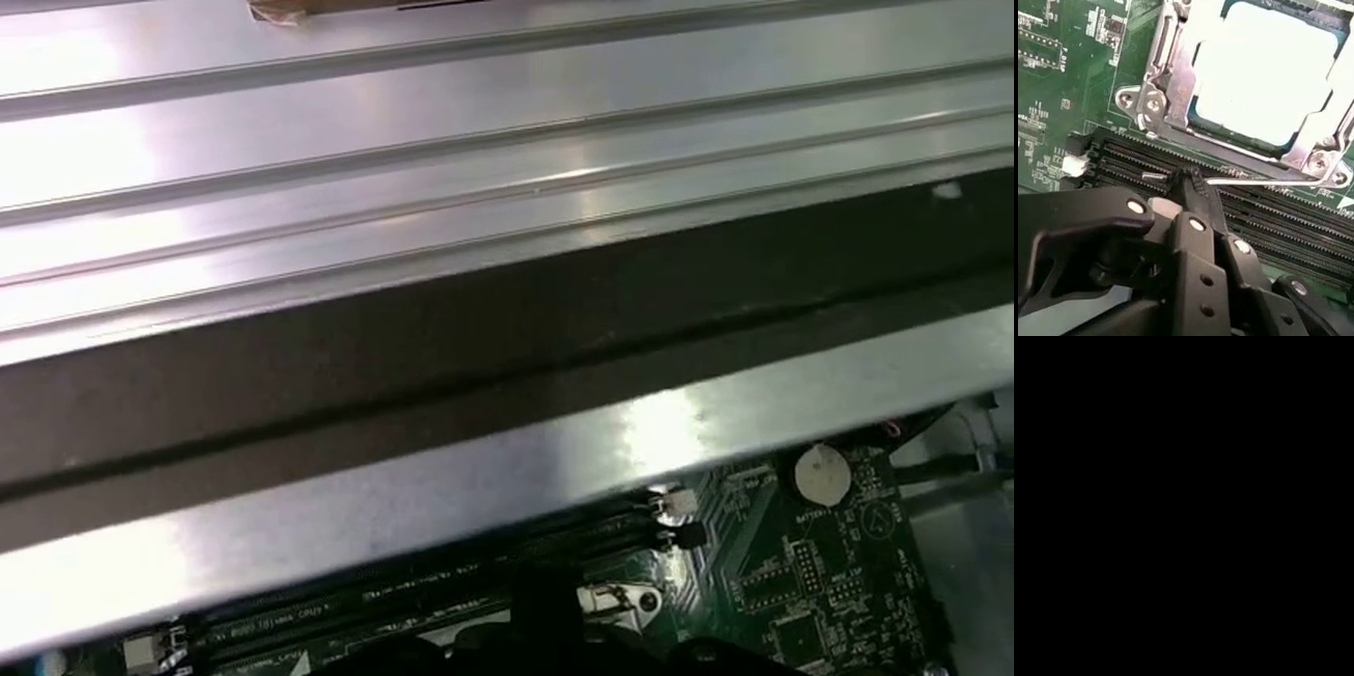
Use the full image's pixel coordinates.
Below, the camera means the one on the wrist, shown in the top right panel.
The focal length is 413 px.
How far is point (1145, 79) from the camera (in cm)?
15.9
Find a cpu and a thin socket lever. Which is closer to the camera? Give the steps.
Cpu: at (1268, 70), depth ~ 14.6 cm
Thin socket lever: at (1276, 182), depth ~ 17.7 cm
Depths: 14.6 < 17.7
Answer: cpu
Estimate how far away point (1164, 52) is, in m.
0.151
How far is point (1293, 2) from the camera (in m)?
0.134
